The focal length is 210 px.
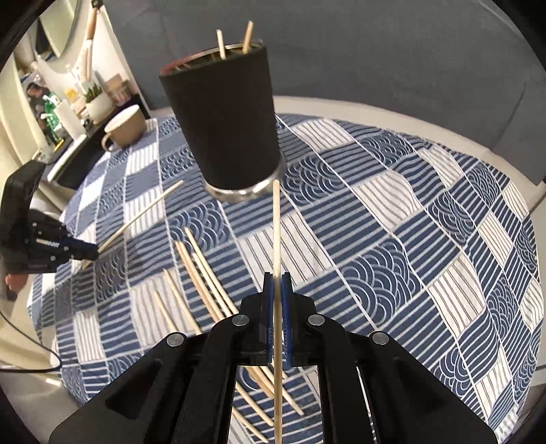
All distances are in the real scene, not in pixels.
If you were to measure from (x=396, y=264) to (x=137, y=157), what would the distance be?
0.464m

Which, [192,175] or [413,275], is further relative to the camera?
[192,175]

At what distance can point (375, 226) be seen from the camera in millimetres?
211

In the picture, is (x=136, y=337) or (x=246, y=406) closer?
(x=246, y=406)

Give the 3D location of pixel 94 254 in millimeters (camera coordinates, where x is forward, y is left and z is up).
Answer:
(210, 245, -37)

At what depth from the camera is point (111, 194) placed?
0.301m

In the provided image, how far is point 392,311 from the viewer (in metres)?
0.163

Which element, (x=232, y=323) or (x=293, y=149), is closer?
(x=232, y=323)

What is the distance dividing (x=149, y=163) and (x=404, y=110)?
495 millimetres

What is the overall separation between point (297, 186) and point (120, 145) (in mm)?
427

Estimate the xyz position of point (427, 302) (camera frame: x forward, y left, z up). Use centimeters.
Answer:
(15.9, -15.5, -7.5)

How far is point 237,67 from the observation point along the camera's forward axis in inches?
5.06

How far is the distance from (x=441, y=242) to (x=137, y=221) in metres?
0.399

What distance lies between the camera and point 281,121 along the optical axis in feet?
1.080

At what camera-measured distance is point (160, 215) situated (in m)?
0.256

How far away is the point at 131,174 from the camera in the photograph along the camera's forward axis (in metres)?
0.319

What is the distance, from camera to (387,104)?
1.013 ft
